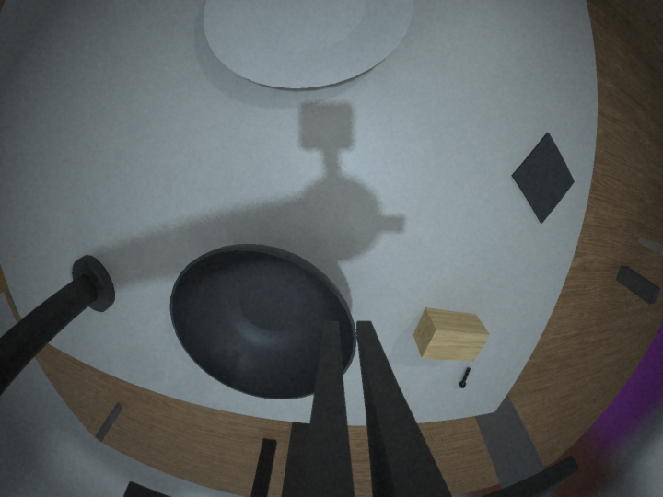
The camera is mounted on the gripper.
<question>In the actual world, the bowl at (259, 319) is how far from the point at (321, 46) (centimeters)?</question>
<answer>I'd say 29.8 centimeters.</answer>
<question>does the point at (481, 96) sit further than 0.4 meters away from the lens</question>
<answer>No</answer>
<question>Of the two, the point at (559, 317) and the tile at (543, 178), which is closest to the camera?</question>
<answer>The tile at (543, 178), it seems.</answer>
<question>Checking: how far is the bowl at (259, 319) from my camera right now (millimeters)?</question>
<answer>Approximately 301 millimeters.</answer>
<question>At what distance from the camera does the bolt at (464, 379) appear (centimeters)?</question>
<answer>The depth is 33.2 centimeters.</answer>
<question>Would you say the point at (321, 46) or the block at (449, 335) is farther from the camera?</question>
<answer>Looks like the block at (449, 335).</answer>
